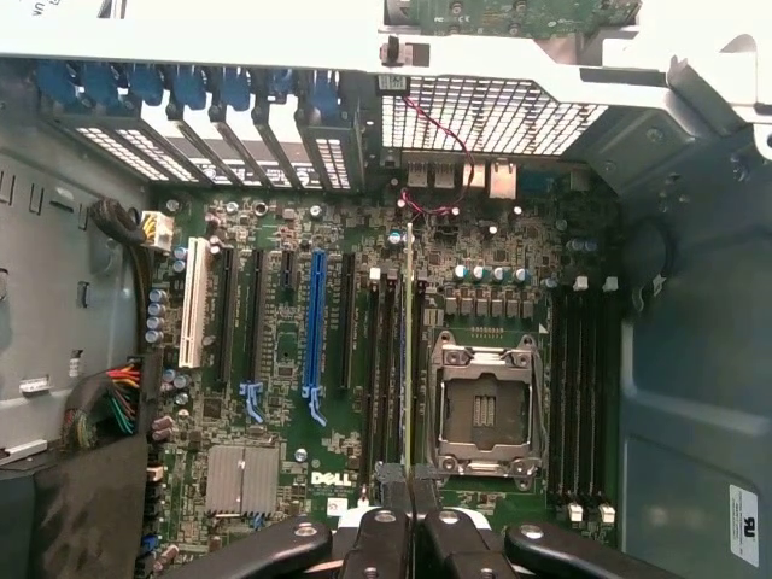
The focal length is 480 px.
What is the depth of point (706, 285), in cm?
24.4
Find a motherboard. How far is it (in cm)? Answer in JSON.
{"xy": [285, 334], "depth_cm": 32.4}
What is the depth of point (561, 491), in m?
0.31
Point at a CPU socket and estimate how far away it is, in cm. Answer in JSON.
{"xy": [486, 410], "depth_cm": 31.8}
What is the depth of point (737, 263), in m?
0.22
